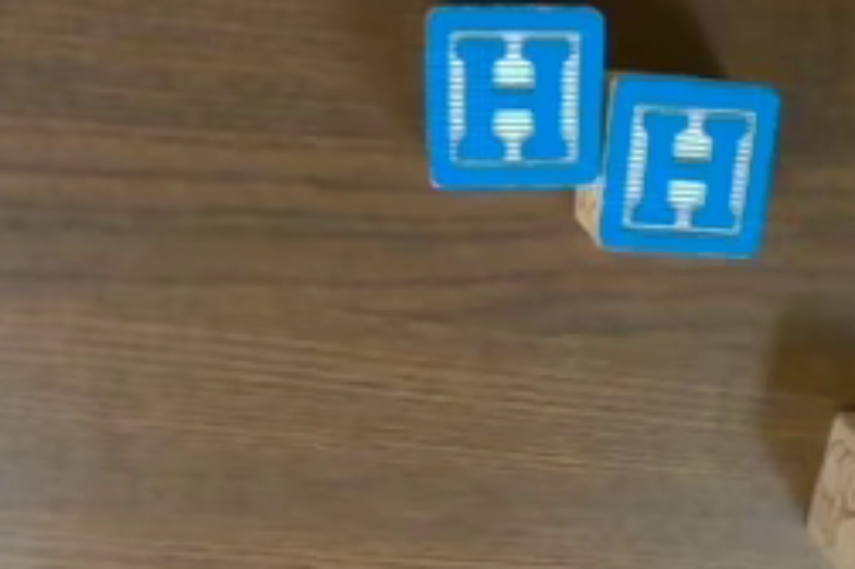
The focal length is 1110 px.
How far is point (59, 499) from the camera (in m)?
0.240
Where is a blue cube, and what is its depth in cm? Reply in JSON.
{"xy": [516, 52], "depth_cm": 18.9}
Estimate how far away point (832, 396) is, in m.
0.251
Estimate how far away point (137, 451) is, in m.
0.239
